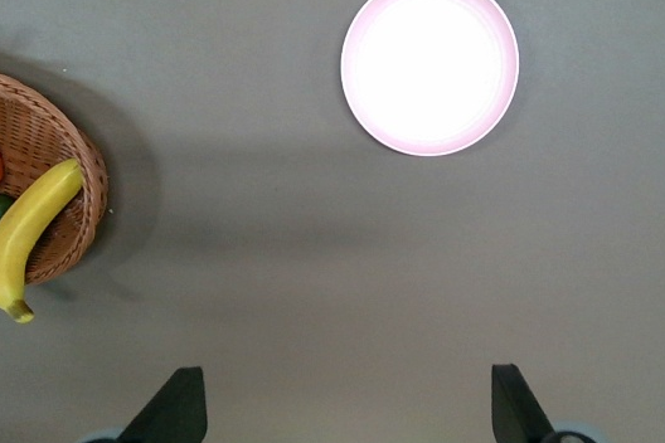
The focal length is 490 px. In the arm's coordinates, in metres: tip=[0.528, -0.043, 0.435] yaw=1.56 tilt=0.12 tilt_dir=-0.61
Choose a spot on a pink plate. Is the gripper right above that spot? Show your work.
Pink plate: at (430, 53)
Where the gripper would land: (392, 170)
Error right in the image ≈ 0.044 m
Error up in the image ≈ 0.134 m
Image right, in the arm's axes = (cos(yaw), sin(yaw)) = (cos(1.56), sin(1.56)) = (0.011, 1.000)
Image up, in the arm's axes = (-sin(yaw), cos(yaw)) = (-1.000, 0.011)
Move = error right × image right + error up × image up = 0.044 × (0.011, 1.000) + 0.134 × (-1.000, 0.011) = (-0.134, 0.045) m
Goal = tip + move = (0.528, -0.043) + (-0.134, 0.045) = (0.394, 0.002) m
Distance to move = √((-0.134)² + 0.045²) = 0.141 m
Lined up (within 0.02 m)? 0.141 ≥ 0.02, so no
